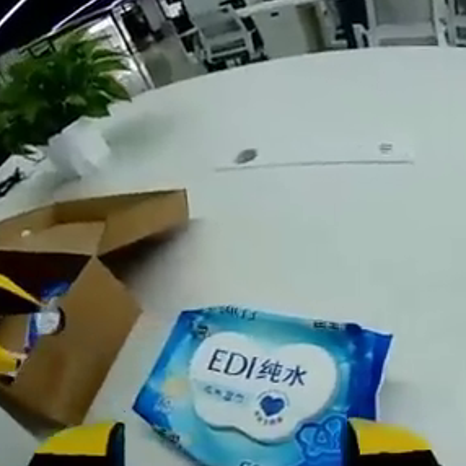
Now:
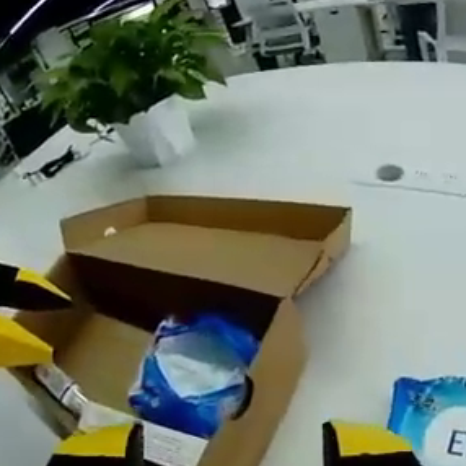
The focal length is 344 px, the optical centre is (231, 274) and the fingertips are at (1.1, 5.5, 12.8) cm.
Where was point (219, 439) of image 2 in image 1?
[37, 351]
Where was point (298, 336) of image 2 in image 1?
[128, 292]
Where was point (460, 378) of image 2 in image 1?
[226, 307]
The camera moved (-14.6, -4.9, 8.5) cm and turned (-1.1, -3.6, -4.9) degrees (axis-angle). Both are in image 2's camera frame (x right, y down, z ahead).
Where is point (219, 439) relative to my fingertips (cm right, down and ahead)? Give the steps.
In image 1: (37, 351)
Lens distortion: too large to triangulate
Depth ≈ 18.0 cm
Right of the camera ≈ -0.7 cm
Down from the camera ≈ 9.4 cm
Offset = (right, down, depth) - fingertips = (-0.7, 9.4, 18.0) - (1.1, 5.5, 12.8) = (-1.8, 3.9, 5.2) cm
Is that point where the fingertips would close? no
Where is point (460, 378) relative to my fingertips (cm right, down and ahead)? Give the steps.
In image 1: (226, 307)
Lens distortion: too large to triangulate
Depth ≈ 19.0 cm
Right of the camera ≈ 15.7 cm
Down from the camera ≈ 7.2 cm
Offset = (right, down, depth) - fingertips = (15.7, 7.2, 19.0) - (1.1, 5.5, 12.8) = (14.6, 1.7, 6.2) cm
Is that point where the fingertips would close? no
